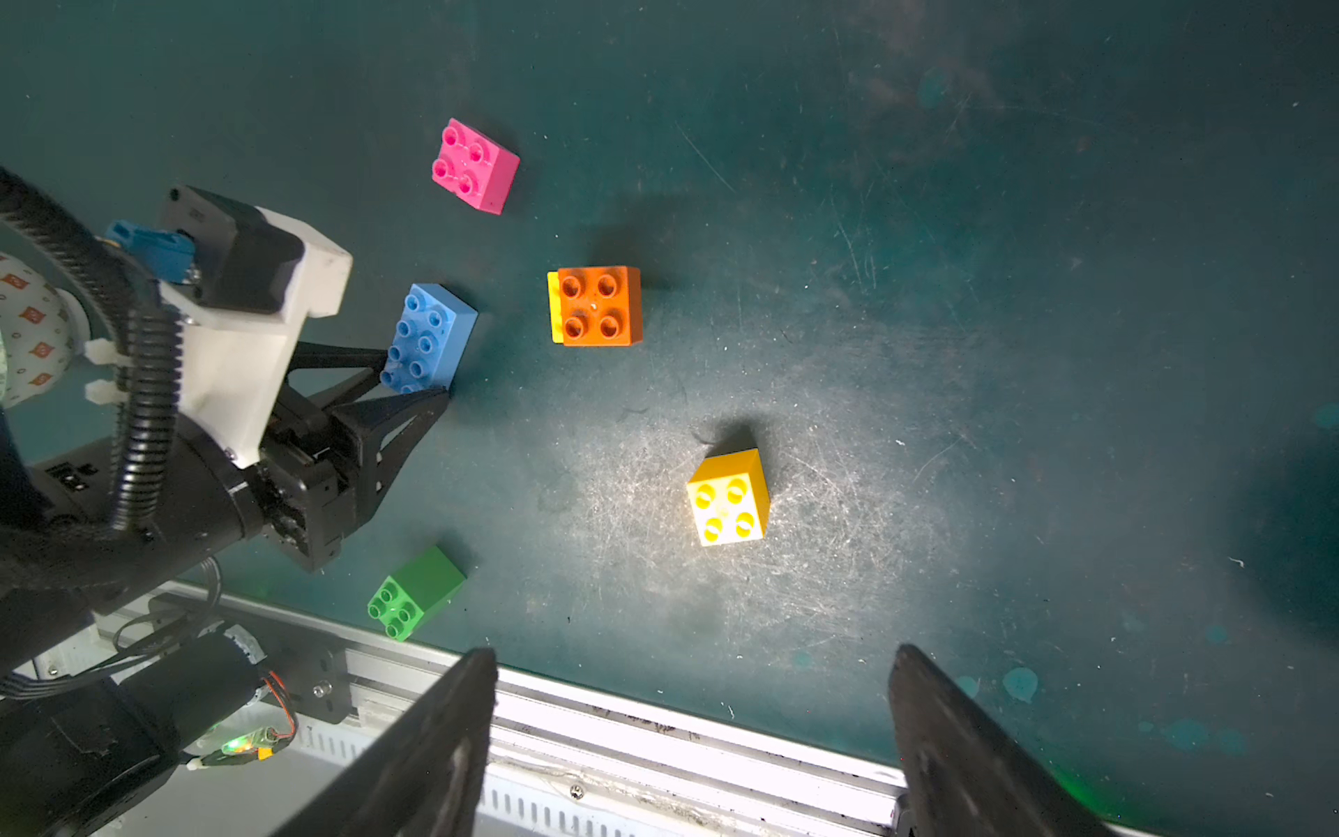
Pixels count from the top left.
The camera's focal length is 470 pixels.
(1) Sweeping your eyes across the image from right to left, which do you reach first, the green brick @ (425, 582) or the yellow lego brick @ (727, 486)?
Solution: The yellow lego brick.
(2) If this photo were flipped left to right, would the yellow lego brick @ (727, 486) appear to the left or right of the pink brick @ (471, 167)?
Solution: Left.
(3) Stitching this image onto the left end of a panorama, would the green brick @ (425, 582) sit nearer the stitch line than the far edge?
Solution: No.
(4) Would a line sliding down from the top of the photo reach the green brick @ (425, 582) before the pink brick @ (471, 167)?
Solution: No.
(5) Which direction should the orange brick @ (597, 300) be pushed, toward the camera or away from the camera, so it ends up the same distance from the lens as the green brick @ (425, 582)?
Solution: Away from the camera.
